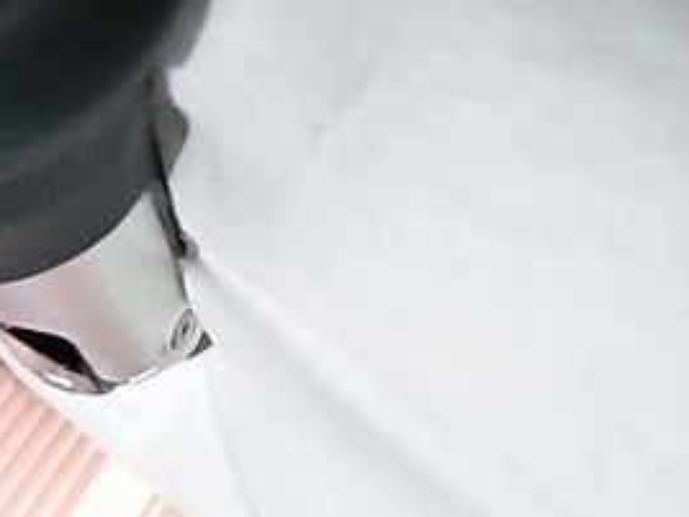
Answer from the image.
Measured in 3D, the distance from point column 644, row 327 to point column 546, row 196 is 0.6 inches.
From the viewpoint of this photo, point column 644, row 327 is 3.0 inches away.
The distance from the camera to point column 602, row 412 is 3.2 inches.
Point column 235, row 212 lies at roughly 3.3 inches from the camera.
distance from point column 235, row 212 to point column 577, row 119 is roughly 1.3 inches
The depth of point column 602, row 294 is 3.0 inches.
